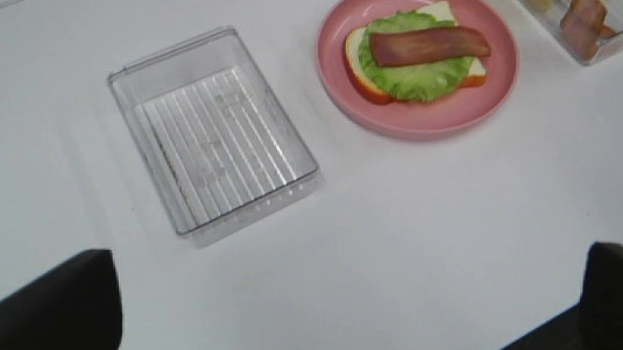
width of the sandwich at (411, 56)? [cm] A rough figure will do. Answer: The sandwich at (411, 56): about 15 centimetres.
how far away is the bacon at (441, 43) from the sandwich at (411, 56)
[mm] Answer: Approximately 36 millimetres.
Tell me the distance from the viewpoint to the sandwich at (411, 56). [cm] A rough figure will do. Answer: I'd say 58 centimetres.
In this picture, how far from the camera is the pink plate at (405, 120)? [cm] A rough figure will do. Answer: Roughly 58 centimetres.
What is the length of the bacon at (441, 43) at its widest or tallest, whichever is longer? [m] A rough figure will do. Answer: 0.12 metres end to end.
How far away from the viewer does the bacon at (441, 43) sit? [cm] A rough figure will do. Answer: The camera is 59 centimetres from the bacon at (441, 43).
